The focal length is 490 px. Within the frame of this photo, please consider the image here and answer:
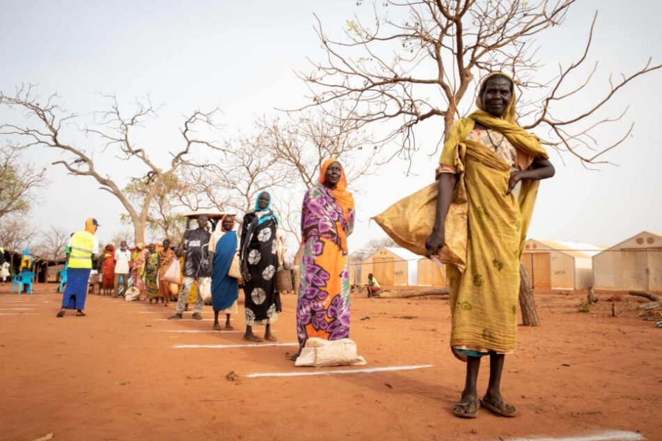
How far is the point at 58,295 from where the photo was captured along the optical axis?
18.5 metres

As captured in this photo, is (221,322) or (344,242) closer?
(344,242)

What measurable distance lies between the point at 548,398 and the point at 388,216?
68.4 inches

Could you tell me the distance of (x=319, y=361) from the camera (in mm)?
4719

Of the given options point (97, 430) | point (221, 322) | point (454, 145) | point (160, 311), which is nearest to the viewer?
point (97, 430)

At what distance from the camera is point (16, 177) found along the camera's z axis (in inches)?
1022

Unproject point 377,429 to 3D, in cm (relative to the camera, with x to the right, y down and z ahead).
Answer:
(26, 118, 273)

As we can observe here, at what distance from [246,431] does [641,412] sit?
2.46m

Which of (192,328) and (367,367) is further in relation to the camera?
(192,328)

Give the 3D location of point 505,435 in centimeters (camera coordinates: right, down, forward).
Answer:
(95, 118, 266)

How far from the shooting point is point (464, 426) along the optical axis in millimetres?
2812

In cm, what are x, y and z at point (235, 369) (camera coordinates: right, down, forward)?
(-86, 134, 437)

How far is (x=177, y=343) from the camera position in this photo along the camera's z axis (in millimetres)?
6074

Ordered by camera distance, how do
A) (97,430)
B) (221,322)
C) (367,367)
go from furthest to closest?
(221,322)
(367,367)
(97,430)

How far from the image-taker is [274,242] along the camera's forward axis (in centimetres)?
662

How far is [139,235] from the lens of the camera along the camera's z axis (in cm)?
2245

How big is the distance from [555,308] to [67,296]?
1134 cm

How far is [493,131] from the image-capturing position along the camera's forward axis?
3285 mm

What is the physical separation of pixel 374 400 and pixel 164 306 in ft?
37.4

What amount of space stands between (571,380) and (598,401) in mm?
709

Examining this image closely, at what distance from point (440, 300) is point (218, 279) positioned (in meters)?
11.3

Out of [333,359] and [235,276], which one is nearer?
[333,359]

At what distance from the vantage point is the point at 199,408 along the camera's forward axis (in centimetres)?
304
